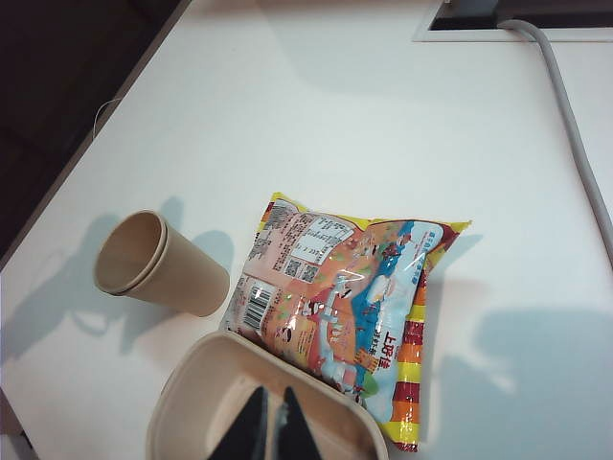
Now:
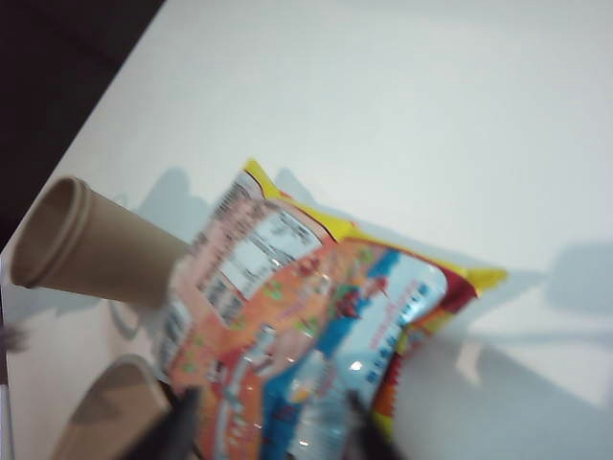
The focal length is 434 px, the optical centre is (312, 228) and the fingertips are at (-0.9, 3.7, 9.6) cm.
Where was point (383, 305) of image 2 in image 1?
[412, 246]
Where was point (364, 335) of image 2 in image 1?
[406, 261]
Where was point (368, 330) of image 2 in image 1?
[407, 258]
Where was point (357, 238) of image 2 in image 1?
[381, 222]
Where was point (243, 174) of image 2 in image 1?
[280, 201]
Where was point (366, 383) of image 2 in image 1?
[412, 284]
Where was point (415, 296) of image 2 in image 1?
[428, 238]
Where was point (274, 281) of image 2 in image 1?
[335, 252]
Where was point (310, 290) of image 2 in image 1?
[358, 255]
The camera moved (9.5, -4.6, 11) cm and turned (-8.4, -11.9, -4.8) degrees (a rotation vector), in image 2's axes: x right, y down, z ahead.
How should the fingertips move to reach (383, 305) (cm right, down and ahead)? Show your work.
In image 1: (412, 246)
Lens distortion: small
Without the rotation = (412, 246) rotated by (8.4, 11.9, 4.8) degrees = (515, 194)
Disparity in x = 515 - 383 = 132 px
Pixels from centre = 515 - 312 = 203 px
Depth = (focal length · move right - pixels from centre · move ahead) / disparity = (434 · 9.5 - 203 · 11) / 132 = (4123 - 2233) / 132 = 1890 / 132 = 14.3 cm
Right of the camera = (x - centre x) · depth / focal length = (383 - 312) · 14.3 / 434 = 2.3 cm
Down from the camera = (y - centre y) · depth / focal length = (305 - 228) · 14.3 / 434 = 2.5 cm
From the fingertips = (right, down, depth) - fingertips = (2.3, 2.5, 14.3) - (-0.9, 3.7, 9.6) = (3.2, -1.2, 4.7) cm
Between the fingers? no
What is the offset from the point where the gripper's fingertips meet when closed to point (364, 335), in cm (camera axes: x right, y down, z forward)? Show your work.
In image 1: (406, 261)
Lens distortion: small
Without the rotation = (406, 261) rotated by (8.4, 11.9, 4.8) degrees = (505, 209)
Disparity in x = 505 - 364 = 141 px
Pixels from centre = 505 - 312 = 193 px
Depth = (focal length · move right - pixels from centre · move ahead) / disparity = (434 · 9.5 - 193 · 11) / 141 = (4123 - 2123) / 141 = 2000 / 141 = 14.2 cm
Right of the camera = (x - centre x) · depth / focal length = (364 - 312) · 14.2 / 434 = 1.7 cm
Down from the camera = (y - centre y) · depth / focal length = (335 - 228) · 14.2 / 434 = 3.5 cm
From the fingertips = (right, down, depth) - fingertips = (1.7, 3.5, 14.2) - (-0.9, 3.7, 9.6) = (2.6, -0.2, 4.6) cm
Between the fingers? no
